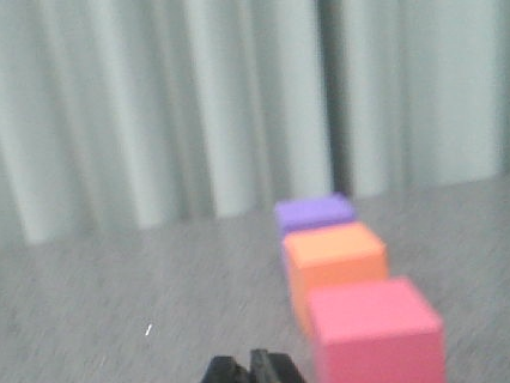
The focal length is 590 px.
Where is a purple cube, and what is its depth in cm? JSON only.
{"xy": [320, 212], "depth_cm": 48.9}
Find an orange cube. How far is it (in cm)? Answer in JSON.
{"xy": [344, 254], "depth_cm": 39.1}
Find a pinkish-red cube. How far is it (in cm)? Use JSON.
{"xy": [378, 334], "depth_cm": 29.2}
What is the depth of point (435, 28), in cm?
67.0
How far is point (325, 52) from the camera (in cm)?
68.1
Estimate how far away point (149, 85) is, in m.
0.667
